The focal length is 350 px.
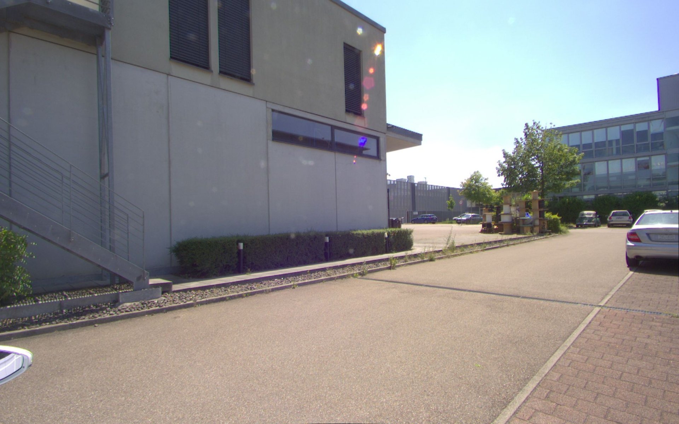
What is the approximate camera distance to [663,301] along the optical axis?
5.61 metres

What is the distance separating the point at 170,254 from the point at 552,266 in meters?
10.4

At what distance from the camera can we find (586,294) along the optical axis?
20.7 ft

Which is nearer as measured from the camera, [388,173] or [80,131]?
[80,131]

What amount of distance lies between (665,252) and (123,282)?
38.8ft

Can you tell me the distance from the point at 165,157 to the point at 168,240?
6.50ft

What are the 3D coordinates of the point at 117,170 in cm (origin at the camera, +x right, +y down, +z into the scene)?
(-502, -105, 785)

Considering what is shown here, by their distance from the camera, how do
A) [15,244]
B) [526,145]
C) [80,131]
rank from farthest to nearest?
1. [526,145]
2. [80,131]
3. [15,244]

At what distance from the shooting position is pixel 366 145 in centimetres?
1498

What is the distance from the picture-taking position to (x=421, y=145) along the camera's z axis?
1700cm

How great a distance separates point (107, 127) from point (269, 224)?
15.8ft

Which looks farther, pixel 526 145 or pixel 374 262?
pixel 526 145

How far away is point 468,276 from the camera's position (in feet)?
28.3

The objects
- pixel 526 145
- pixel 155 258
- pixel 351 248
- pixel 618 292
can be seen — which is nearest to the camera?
pixel 618 292

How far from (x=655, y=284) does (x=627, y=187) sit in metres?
39.7

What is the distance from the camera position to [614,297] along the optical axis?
19.8 feet

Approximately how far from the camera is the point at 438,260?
12.1 meters

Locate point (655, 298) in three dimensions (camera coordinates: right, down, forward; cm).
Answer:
(532, 129, 585)

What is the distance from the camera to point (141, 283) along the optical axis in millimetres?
6133

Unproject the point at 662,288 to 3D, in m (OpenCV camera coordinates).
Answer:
(6.15, 1.28, 6.63)

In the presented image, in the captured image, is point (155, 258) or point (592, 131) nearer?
point (155, 258)

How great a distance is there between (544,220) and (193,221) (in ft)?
76.2

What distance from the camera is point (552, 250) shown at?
14.5 metres
